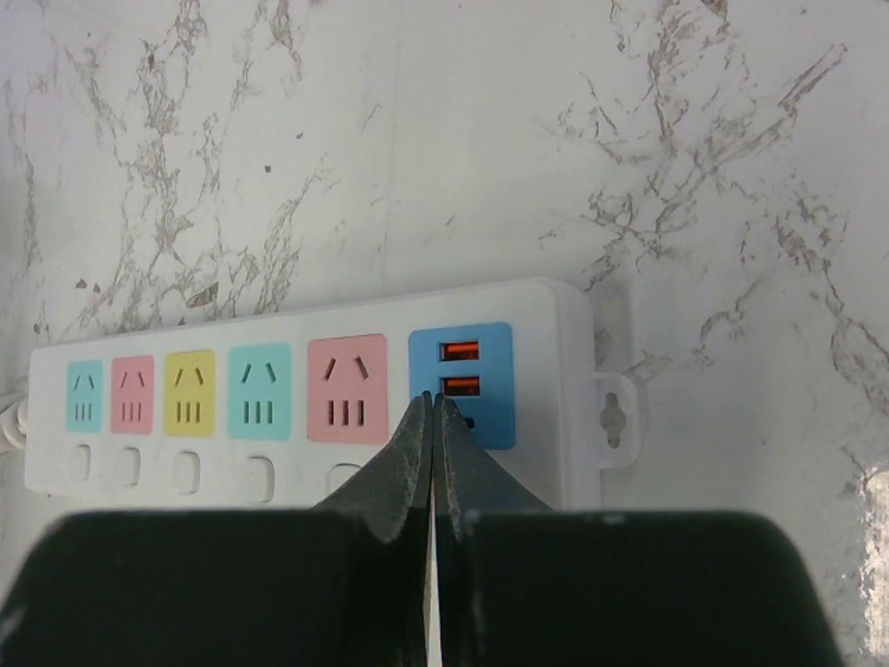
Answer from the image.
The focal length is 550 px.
(1) Where, right or left, would the power strip be in a left-right mirrored copy of the picture?
Solution: Right
(2) If each half of the frame held a separate inventory, which half's inventory, left or right, would contain the power strip?
Solution: Left
